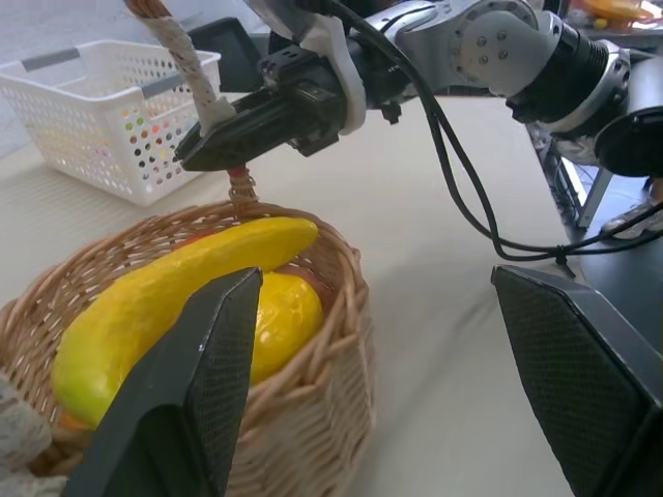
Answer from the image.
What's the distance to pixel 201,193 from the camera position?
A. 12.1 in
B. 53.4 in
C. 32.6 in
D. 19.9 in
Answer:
D. 19.9 in
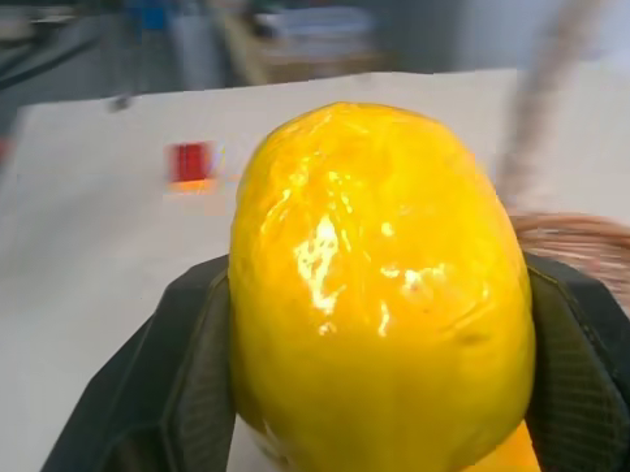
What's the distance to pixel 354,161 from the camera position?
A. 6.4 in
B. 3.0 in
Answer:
B. 3.0 in
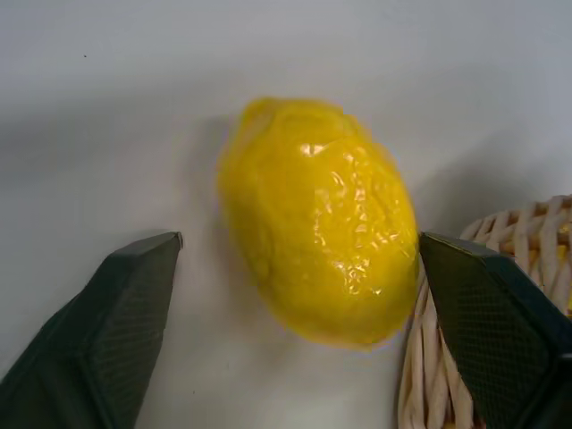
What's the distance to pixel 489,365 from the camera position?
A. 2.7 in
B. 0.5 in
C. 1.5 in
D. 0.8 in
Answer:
A. 2.7 in
